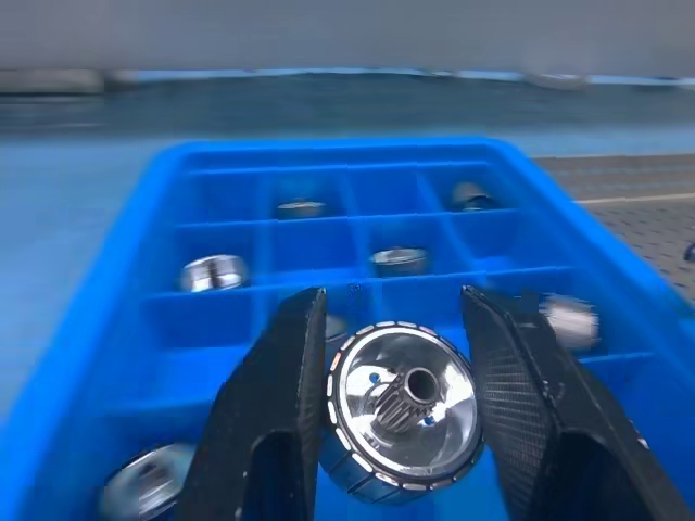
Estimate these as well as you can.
Input: Looking from the camera, how much further away is the spot at pixel (506, 173) than the spot at pixel (108, 355)?
Output: Looks like 12.5 centimetres.
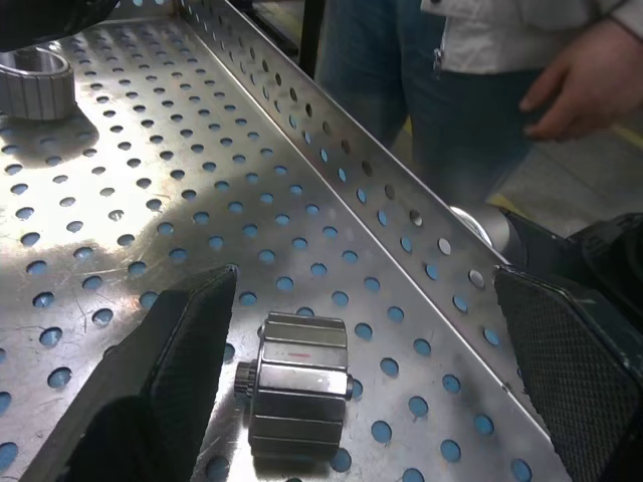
Input: Looking from the camera, how much further away is the spot at pixel (334, 102) than the spot at pixel (120, 280)?
Output: Looks like 4.2 centimetres.
